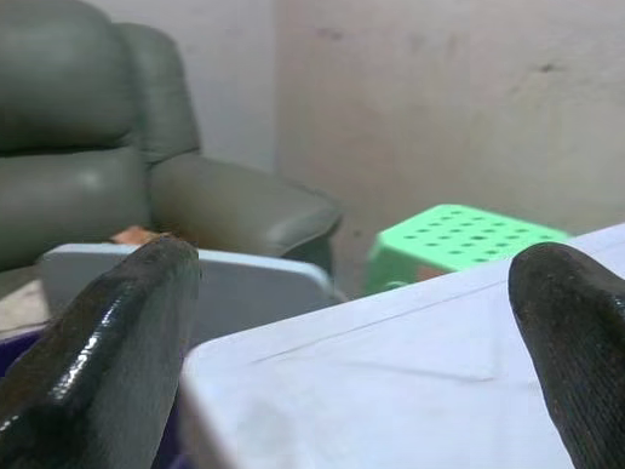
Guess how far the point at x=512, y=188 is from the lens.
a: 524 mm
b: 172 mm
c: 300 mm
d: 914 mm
d
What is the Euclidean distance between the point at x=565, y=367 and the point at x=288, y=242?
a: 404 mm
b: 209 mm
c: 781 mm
c
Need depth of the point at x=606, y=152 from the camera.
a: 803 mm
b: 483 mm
a
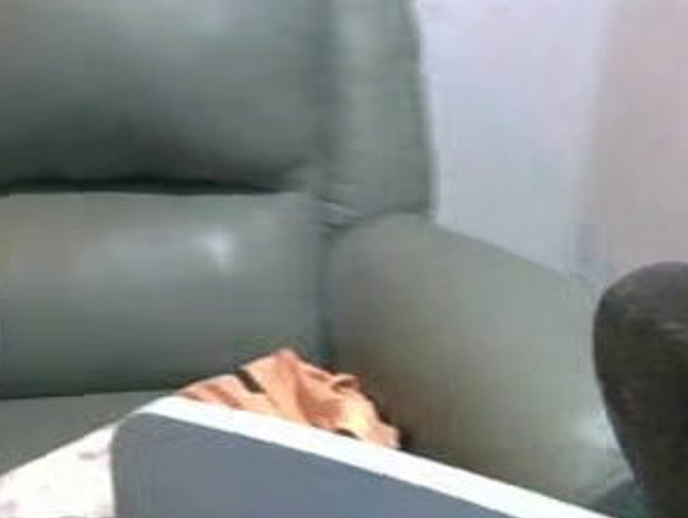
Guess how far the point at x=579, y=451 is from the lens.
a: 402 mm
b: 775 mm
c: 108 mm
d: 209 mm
b
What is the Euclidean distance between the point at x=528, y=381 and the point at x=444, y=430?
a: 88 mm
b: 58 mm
a
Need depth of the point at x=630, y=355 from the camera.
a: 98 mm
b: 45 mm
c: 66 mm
a
